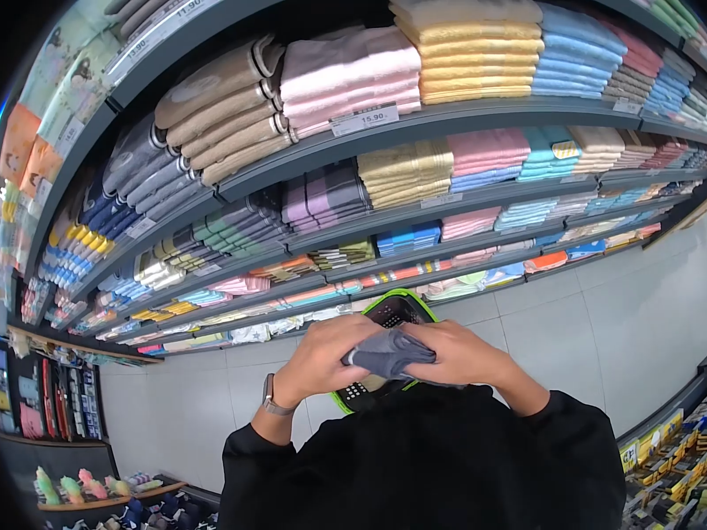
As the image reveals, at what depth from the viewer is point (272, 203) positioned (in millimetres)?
584

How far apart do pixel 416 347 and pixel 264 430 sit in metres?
0.249

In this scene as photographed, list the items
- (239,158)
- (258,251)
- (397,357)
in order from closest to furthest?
(397,357) < (239,158) < (258,251)

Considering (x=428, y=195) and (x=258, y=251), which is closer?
(x=428, y=195)

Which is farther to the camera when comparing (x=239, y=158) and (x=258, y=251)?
(x=258, y=251)

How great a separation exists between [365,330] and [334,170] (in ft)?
1.418

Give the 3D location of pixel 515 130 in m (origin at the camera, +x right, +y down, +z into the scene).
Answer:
(0.349, -0.309, 0.470)

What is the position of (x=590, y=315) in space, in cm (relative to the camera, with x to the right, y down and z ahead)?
(136.1, 26.9, 109.4)

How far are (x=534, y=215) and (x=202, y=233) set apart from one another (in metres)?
0.936

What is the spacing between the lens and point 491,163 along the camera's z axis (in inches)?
20.12

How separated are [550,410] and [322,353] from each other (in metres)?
0.336

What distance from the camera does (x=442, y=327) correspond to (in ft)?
0.948

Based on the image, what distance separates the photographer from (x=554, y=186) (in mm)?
559

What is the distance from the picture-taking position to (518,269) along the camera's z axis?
118.8 centimetres

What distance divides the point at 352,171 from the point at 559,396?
1.932 feet

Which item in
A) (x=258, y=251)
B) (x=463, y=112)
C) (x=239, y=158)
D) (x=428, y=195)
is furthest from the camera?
(x=258, y=251)

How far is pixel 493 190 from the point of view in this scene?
0.586 meters

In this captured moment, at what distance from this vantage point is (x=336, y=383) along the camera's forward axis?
27.6cm

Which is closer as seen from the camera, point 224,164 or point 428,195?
point 224,164

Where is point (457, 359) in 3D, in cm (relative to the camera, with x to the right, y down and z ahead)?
(11.3, 10.3, 26.8)

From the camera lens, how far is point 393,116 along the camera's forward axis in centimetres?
35.9

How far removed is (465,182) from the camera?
0.564 metres

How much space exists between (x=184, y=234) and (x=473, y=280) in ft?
3.856
